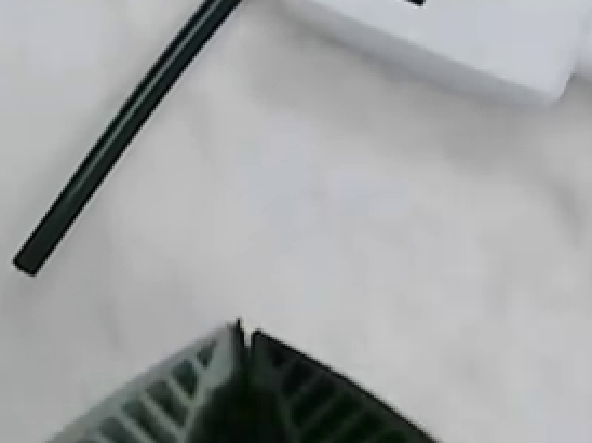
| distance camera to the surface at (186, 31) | 6.3in |
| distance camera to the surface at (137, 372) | 6.7in |
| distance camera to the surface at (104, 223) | 6.6in |
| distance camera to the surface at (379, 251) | 6.4in |
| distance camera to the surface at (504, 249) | 6.4in |
